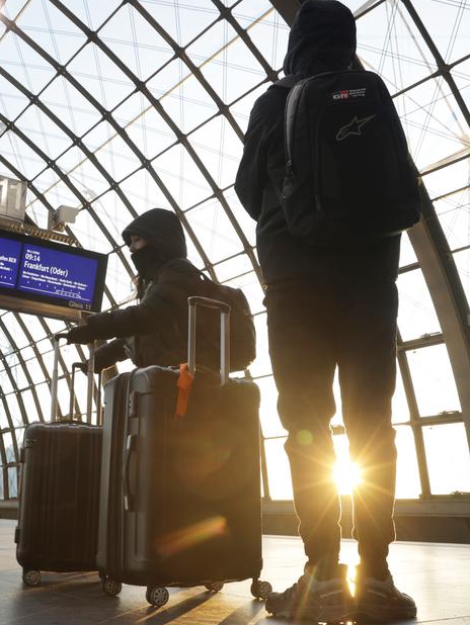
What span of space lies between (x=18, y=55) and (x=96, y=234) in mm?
6725

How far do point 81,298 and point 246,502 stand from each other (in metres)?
9.14

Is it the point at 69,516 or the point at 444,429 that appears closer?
the point at 69,516

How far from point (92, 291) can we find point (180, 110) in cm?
955

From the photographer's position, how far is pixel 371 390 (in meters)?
2.63

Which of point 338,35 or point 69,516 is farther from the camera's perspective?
point 69,516

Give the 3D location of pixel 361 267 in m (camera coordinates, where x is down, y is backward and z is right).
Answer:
(-0.17, -2.69, 0.48)

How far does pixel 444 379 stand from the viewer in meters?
18.0

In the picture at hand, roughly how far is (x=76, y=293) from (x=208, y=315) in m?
8.76

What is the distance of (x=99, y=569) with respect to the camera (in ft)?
10.5

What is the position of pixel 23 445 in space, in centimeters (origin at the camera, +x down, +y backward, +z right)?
(79, -414, -125)

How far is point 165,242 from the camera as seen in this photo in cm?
368

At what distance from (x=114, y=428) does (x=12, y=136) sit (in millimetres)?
23645

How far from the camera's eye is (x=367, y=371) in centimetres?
263

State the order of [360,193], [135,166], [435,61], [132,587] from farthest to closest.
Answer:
[135,166] > [435,61] > [132,587] > [360,193]

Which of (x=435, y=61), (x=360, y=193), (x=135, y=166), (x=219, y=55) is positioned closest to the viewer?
(x=360, y=193)

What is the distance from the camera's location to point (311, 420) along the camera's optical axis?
2.65 metres

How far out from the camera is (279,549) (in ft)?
21.9

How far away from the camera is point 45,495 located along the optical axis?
400 centimetres

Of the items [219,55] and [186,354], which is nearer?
[186,354]

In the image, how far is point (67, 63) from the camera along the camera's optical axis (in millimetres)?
20853

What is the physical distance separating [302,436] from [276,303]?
519mm

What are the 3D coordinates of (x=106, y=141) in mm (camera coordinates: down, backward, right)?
(-5482, -22337, -4091)
